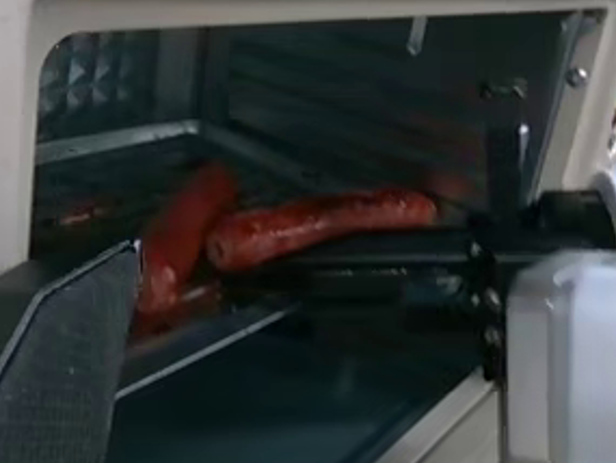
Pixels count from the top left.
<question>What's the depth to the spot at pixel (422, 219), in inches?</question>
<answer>11.3in</answer>
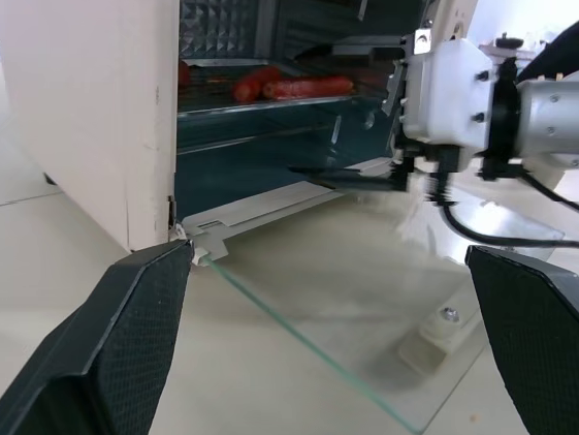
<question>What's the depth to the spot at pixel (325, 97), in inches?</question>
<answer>13.6in</answer>
